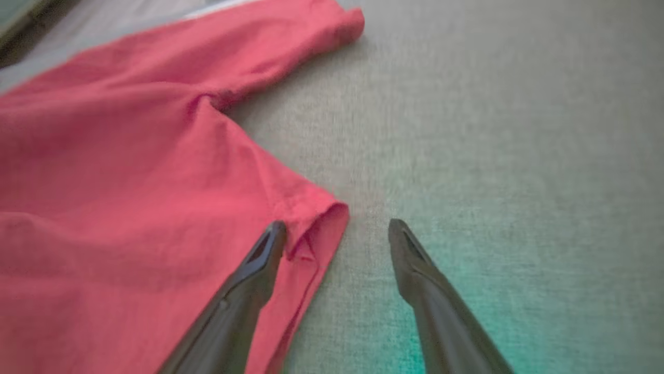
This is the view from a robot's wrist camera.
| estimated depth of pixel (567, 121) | 5in |
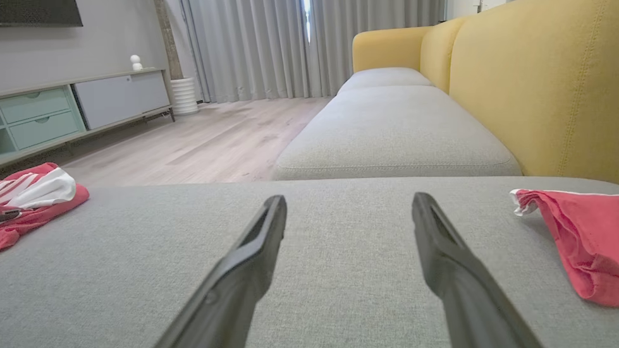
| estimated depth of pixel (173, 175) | 70in |
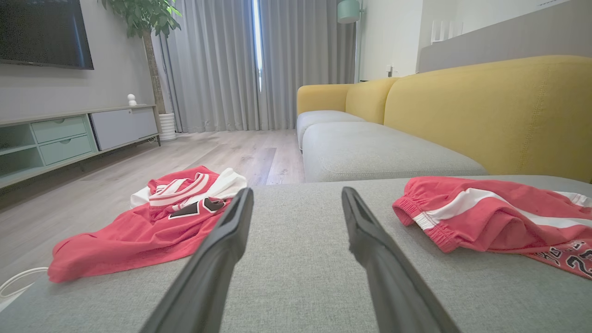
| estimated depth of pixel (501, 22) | 40in |
